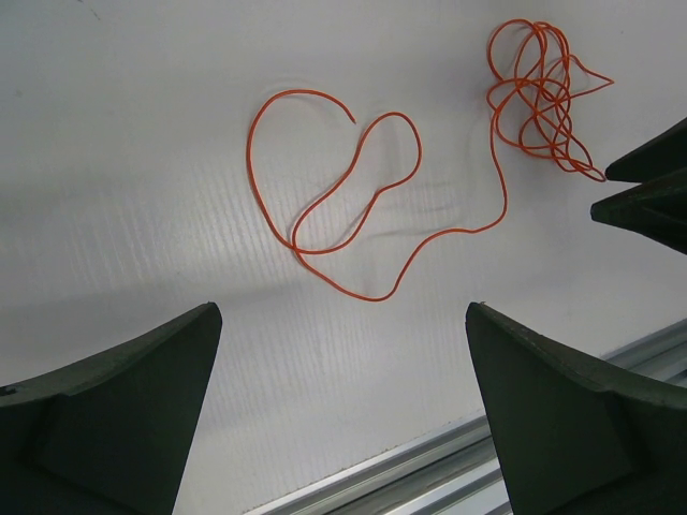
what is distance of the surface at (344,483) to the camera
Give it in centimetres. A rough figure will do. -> 26 centimetres
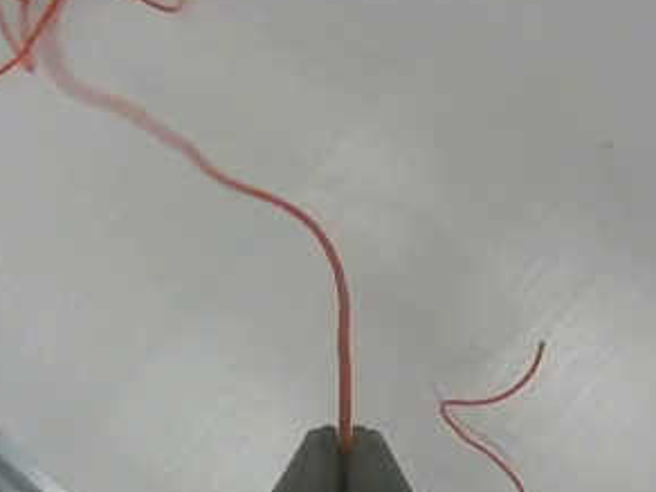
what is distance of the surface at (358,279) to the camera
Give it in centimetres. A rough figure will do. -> 36 centimetres
